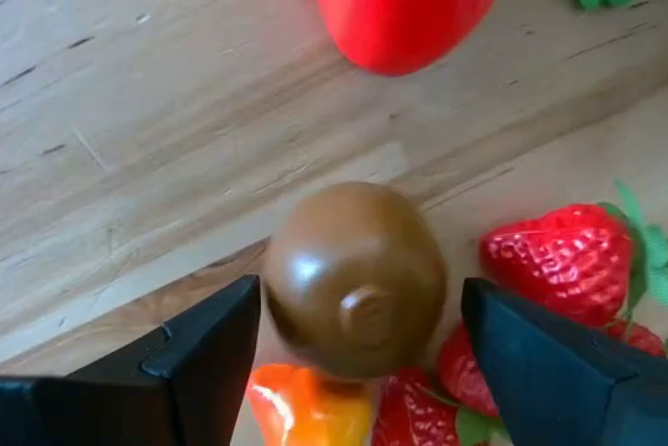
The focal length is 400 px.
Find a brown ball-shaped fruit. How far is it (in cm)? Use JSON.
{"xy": [354, 279], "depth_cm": 8.7}
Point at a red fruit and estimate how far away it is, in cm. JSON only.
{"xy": [556, 258], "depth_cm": 9.7}
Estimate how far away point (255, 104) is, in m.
0.104
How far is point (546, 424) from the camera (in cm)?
7.0
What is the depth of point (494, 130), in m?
0.111
